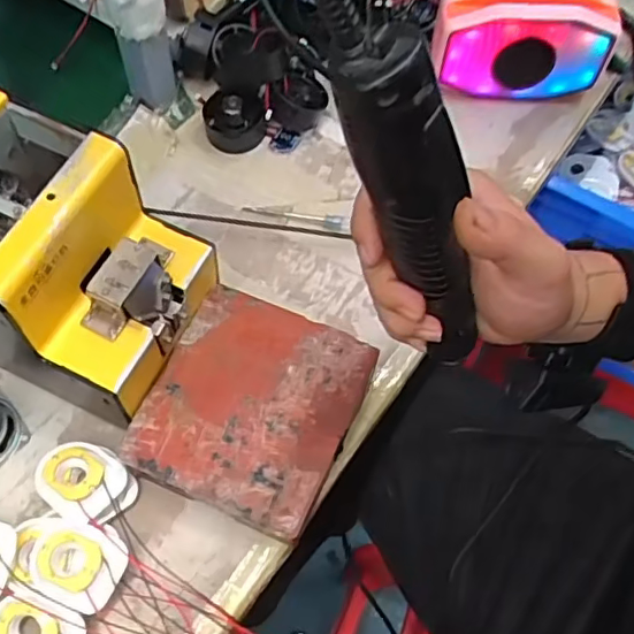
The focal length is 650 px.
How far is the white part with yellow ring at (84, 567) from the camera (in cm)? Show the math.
Endpoints: (34, 543), (118, 583)
Physical span: about 6.0 cm
Span in the image = sqrt((118 - 34)^2 + (583 - 543)^2) = 93 px
Distance from the camera = focal length * physical span / span in the image = 650 * 6.0 / 93 = 41.9 cm
